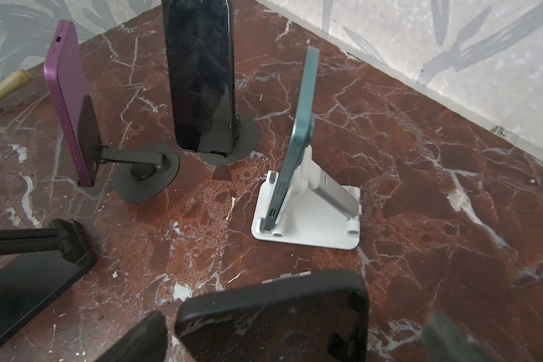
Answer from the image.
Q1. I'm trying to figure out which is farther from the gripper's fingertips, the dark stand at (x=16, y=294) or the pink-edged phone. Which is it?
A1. the dark stand

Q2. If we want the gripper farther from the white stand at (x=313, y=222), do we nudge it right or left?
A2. left

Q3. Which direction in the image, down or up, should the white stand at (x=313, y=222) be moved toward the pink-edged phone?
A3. up

